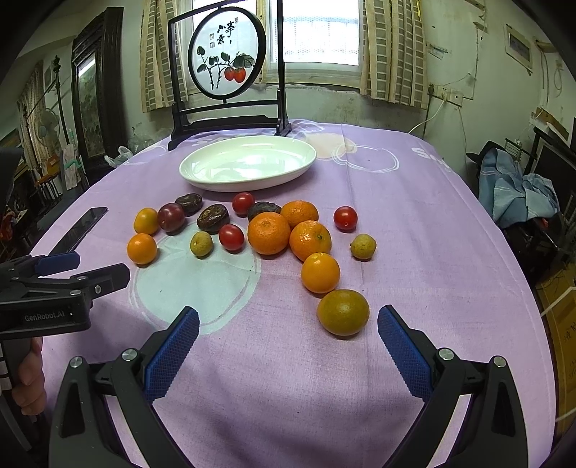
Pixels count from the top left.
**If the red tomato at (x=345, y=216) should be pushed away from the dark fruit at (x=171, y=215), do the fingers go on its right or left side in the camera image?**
left

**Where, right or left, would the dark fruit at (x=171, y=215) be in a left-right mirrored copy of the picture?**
right

